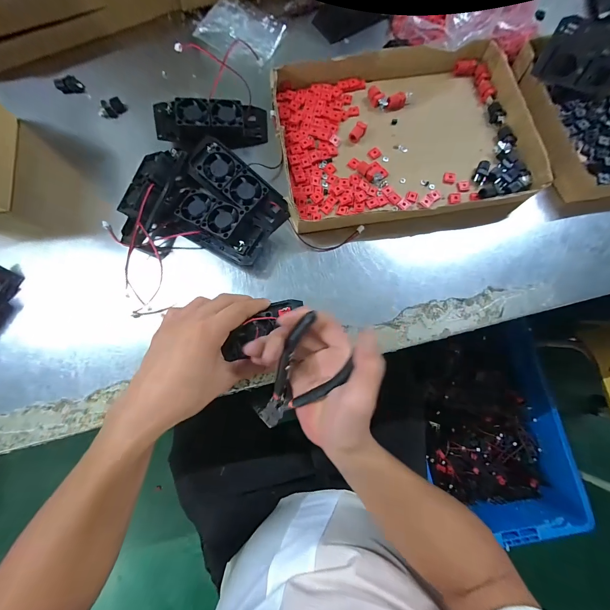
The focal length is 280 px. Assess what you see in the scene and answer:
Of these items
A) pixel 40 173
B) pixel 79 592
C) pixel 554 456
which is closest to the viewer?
pixel 79 592

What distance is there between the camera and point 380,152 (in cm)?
36.6

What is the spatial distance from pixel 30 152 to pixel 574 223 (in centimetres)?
72.9

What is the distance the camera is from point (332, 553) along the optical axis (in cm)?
30.0

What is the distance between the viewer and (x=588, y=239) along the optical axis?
0.348 metres

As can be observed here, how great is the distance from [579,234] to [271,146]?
0.415m

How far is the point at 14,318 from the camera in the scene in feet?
1.075

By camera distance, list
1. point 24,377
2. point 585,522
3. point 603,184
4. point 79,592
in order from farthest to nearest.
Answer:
point 585,522
point 603,184
point 24,377
point 79,592

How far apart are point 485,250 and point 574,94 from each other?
0.256 m

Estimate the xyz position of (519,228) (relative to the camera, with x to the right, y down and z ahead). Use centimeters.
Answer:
(27.1, -9.7, 35.1)

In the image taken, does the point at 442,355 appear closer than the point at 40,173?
No

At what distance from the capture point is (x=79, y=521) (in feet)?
0.710

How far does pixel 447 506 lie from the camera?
29.1 cm

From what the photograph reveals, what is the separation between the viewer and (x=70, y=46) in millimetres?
404

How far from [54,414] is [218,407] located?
0.243m

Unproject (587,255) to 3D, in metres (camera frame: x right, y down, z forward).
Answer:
(0.347, -0.061, 0.341)

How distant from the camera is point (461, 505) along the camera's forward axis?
0.969ft

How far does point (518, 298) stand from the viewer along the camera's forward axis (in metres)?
0.330

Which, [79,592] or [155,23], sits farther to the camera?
[155,23]

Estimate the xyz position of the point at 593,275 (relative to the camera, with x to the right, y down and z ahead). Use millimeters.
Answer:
(349, -35, 336)

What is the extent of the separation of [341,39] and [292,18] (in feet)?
0.272

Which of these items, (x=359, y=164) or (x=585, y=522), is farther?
(x=585, y=522)

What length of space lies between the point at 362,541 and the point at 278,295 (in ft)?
1.025
